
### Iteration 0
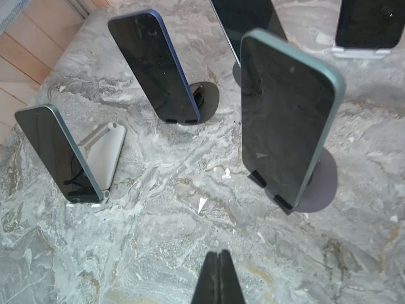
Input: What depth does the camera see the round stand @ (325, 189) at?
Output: 23.7 centimeters

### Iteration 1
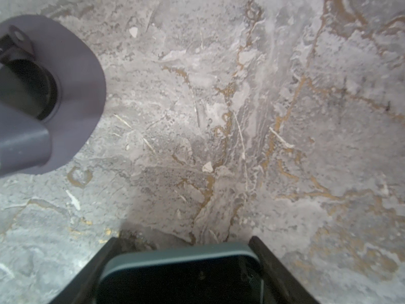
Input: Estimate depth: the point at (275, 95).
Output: 10.4 centimeters
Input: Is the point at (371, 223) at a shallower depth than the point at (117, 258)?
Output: nope
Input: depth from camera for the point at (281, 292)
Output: 6.7 centimeters
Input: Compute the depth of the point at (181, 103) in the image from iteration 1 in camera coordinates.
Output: 9.8 centimeters
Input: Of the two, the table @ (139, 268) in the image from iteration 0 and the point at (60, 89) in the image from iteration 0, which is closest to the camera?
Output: the table @ (139, 268) in the image from iteration 0
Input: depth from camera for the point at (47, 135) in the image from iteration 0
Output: 30.2 centimeters
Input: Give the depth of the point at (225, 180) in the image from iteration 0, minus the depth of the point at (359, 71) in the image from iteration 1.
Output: 17.9 centimeters
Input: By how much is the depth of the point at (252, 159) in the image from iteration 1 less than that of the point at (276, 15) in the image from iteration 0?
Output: 16.5 centimeters
